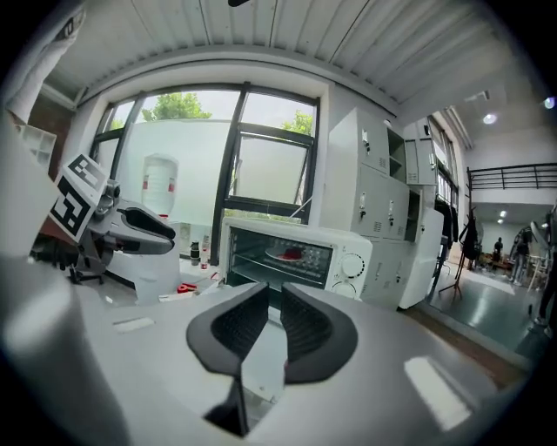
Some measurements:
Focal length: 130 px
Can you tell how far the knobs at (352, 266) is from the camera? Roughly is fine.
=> Approximately 234 mm
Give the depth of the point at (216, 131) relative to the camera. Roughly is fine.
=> Approximately 1207 mm
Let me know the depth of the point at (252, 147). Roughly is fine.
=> Approximately 1351 mm
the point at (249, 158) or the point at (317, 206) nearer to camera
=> The point at (317, 206)
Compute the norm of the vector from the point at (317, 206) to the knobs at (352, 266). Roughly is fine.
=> Approximately 971 mm
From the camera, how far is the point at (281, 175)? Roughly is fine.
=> Approximately 1449 mm
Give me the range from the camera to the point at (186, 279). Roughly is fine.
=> Approximately 915 mm
